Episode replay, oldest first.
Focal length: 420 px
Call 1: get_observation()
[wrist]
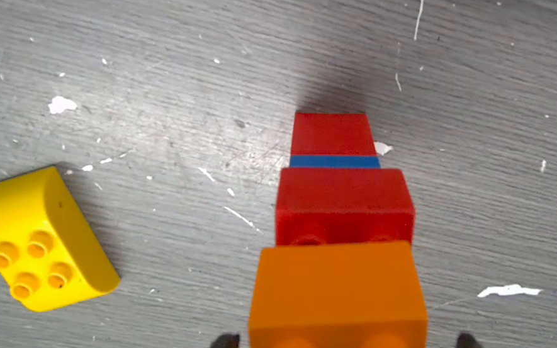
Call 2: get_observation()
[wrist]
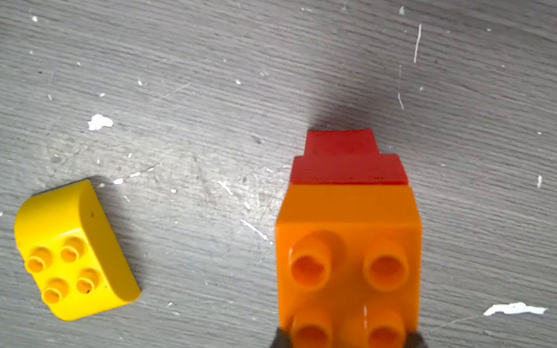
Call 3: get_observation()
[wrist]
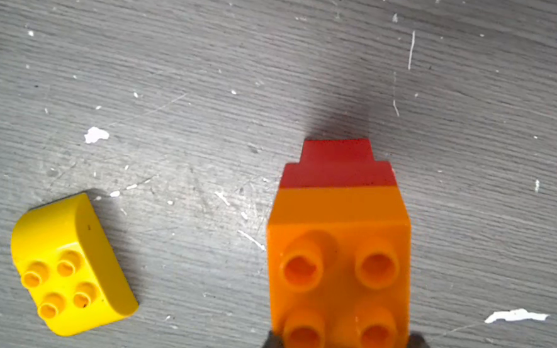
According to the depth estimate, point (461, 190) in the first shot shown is 0.189 metres from the camera.
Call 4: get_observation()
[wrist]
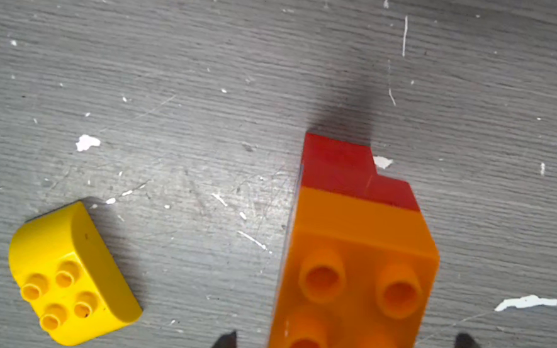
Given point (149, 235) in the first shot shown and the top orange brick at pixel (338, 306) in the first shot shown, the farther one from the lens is point (149, 235) in the first shot shown.
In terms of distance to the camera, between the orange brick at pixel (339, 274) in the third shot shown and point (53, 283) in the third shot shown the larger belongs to point (53, 283) in the third shot shown.
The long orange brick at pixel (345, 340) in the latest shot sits 0.100 metres from the camera.
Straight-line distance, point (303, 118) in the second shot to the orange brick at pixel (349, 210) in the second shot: 0.111 metres.
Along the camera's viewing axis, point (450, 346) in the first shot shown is 0.233 metres out.
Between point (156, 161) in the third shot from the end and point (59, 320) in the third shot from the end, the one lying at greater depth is point (59, 320) in the third shot from the end.
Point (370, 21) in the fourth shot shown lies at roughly 0.172 metres from the camera.
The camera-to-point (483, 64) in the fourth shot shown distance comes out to 0.170 metres.
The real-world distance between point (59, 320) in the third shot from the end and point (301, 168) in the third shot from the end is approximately 0.197 metres.
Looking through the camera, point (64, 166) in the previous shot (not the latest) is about 0.221 metres away.
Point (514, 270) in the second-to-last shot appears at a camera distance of 0.207 metres.
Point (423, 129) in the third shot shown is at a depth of 0.189 metres.
